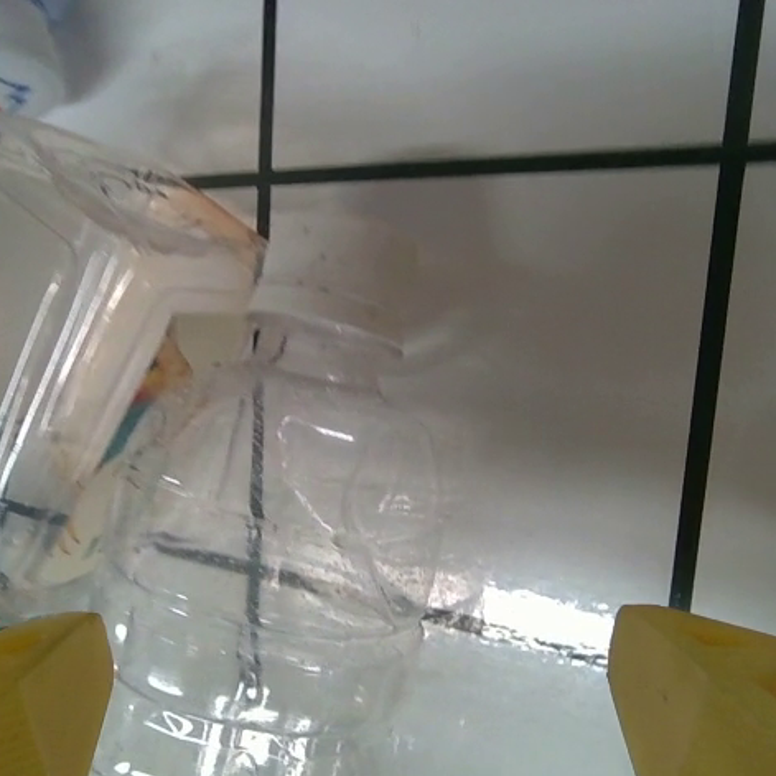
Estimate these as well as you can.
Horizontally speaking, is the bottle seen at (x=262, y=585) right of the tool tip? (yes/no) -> no
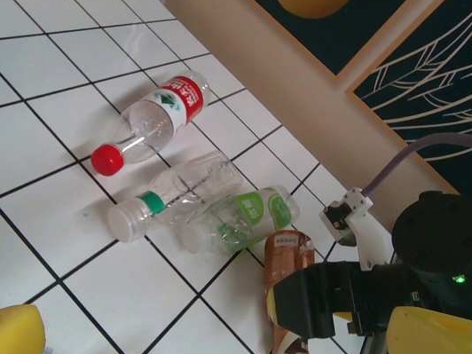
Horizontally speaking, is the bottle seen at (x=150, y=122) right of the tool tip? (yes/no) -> no
